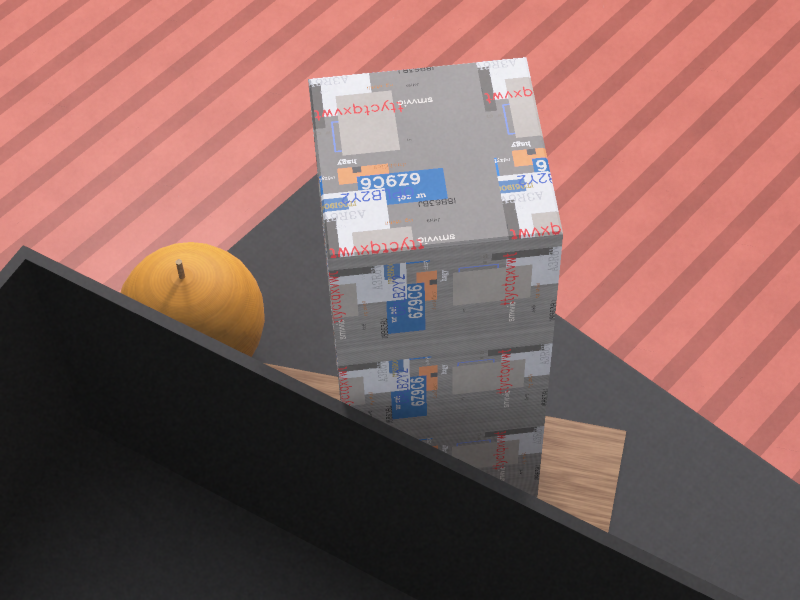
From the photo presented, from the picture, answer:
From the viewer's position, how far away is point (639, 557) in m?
0.521

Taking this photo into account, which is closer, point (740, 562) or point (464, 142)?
point (464, 142)

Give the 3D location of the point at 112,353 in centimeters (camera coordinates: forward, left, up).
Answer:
(61.4, 10.5, -2.0)

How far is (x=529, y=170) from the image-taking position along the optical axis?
50.5 cm

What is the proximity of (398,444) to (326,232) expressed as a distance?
0.087 metres

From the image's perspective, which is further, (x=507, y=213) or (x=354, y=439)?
(x=354, y=439)

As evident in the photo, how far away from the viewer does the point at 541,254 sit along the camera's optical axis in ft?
1.639

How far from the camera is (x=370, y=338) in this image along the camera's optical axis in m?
0.527

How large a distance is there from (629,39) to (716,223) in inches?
10.23

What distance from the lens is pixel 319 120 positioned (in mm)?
518

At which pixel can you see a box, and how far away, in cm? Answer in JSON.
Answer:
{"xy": [442, 256], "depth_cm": 49.5}

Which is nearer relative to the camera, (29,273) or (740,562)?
(29,273)

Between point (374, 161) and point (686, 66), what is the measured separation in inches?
53.23

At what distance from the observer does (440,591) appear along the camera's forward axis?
24.50 inches

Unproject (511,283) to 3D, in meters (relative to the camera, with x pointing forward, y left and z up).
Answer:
(0.510, -0.034, 0.005)

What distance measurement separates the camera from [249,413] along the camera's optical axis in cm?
59.0

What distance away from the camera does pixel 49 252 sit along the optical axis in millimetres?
1686

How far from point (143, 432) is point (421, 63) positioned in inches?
47.44
